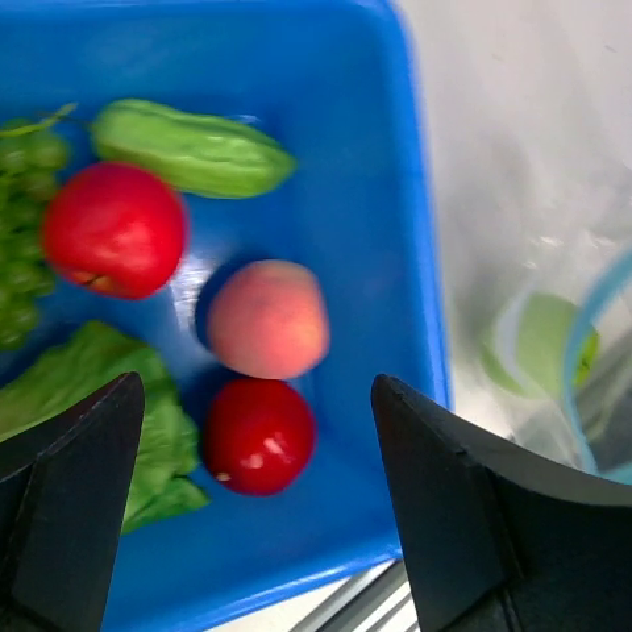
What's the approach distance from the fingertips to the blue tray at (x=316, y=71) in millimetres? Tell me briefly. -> Roughly 221 millimetres.
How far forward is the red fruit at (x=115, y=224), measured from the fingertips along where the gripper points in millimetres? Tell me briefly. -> Something like 128 millimetres.
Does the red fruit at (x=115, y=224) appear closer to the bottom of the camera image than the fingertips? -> No.
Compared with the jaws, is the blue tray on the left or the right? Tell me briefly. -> For the blue tray, it's right.
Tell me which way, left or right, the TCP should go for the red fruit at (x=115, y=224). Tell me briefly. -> From what I can see, left.
